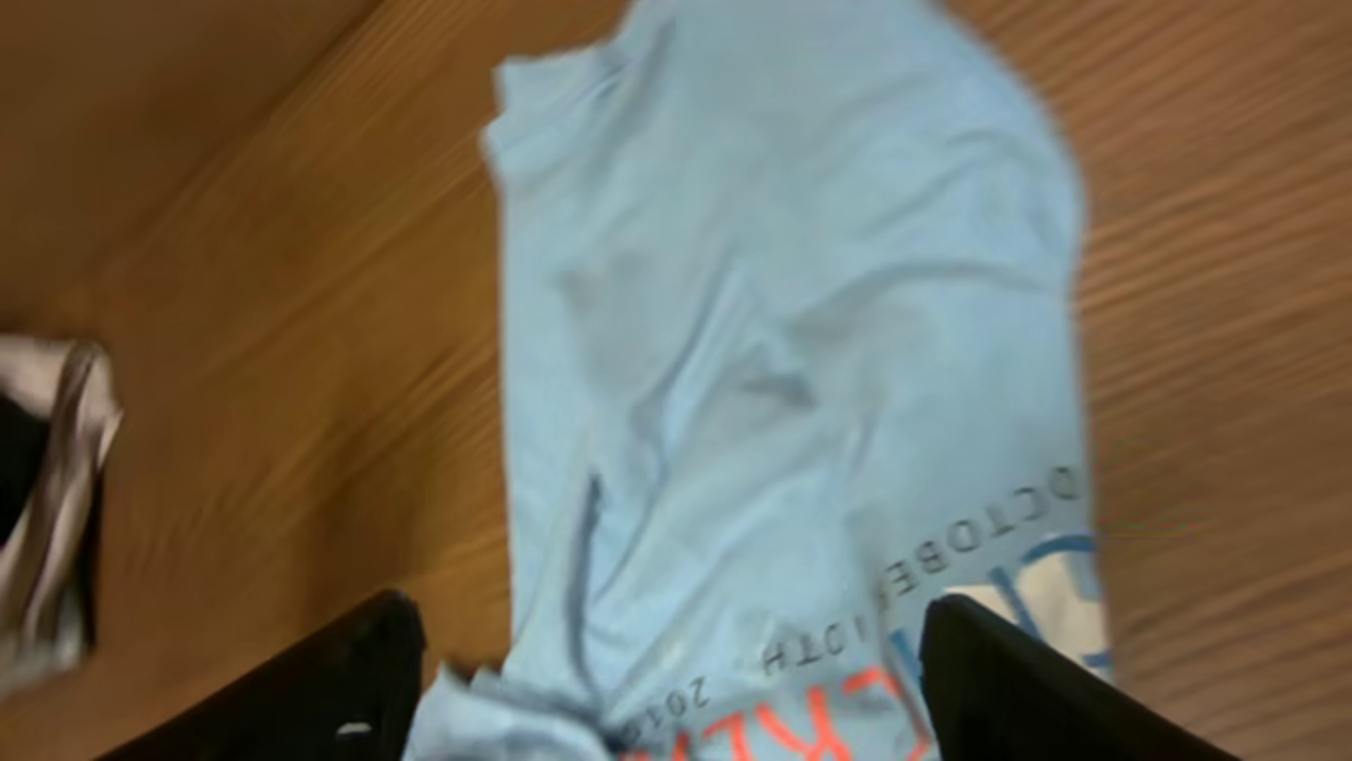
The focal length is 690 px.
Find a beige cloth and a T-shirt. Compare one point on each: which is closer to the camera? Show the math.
Beige cloth: pixel (53, 373), depth ≈ 55.6 cm
T-shirt: pixel (786, 178), depth ≈ 36.9 cm
Depths: 36.9 < 55.6
Closer: T-shirt
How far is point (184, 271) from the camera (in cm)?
55.5
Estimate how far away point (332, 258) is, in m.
0.494
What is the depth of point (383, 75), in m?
0.482
